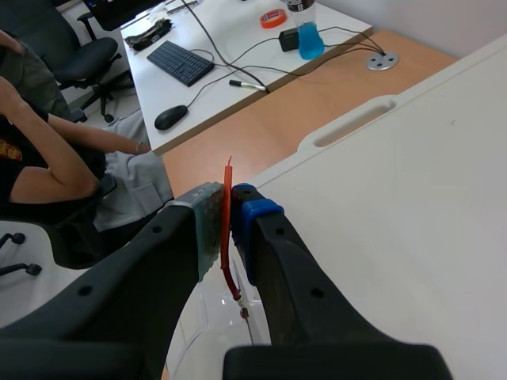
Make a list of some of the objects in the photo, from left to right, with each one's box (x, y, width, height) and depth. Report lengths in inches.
1. black office chair: [0, 0, 134, 123], 90.1 in
2. black keyboard: [147, 41, 68, 46], 39.7 in
3. black computer mouse: [154, 105, 35, 26], 33.5 in
4. orange tape roll: [260, 9, 27, 19], 40.4 in
5. black power adapter: [279, 28, 20, 24], 34.2 in
6. clear plastic container: [286, 0, 38, 60], 29.5 in

